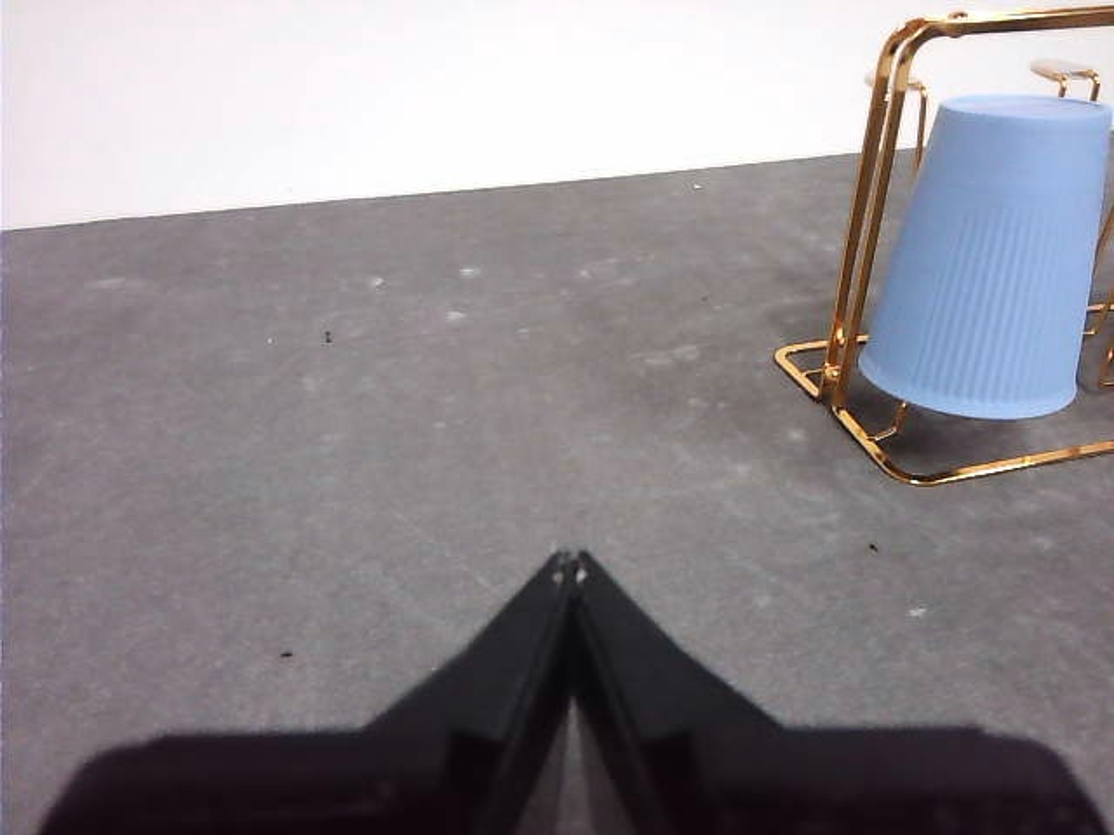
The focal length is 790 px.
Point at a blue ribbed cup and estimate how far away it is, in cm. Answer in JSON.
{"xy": [980, 313], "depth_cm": 29.2}
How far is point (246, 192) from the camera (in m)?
0.688
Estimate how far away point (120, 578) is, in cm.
30.8
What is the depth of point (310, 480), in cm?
35.7
